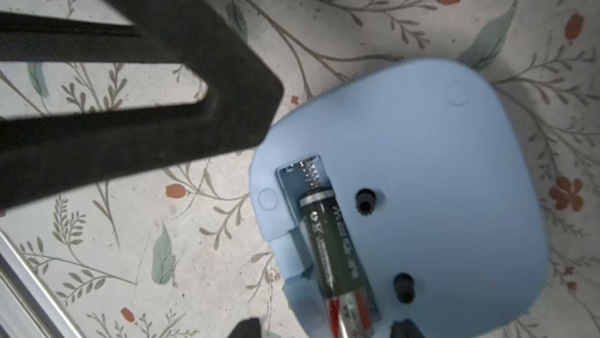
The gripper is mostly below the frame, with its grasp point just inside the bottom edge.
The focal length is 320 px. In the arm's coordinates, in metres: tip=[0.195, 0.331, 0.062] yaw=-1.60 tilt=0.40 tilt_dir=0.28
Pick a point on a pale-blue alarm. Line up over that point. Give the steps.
Pale-blue alarm: pixel (428, 181)
Spot straight below the gripper: (333, 322)
Error right in the picture ≈ 0.029 m
Error up in the picture ≈ 0.043 m
Picture right, in the arm's axes = (cos(yaw), sin(yaw)) = (cos(-1.60), sin(-1.60)) = (-0.029, -1.000)
Picture up, in the arm's axes = (-sin(yaw), cos(yaw)) = (1.000, -0.029)
Move = error right × picture right + error up × picture up = 0.029 × (-0.029, -1.000) + 0.043 × (1.000, -0.029) = (0.042, -0.030) m
Goal = tip + move = (0.195, 0.331) + (0.042, -0.030) = (0.237, 0.301) m
Distance to move = √(0.042² + (-0.030)²) = 0.052 m
Lined up before moving (within 0.02 m)? 0.052 ≥ 0.02, so no
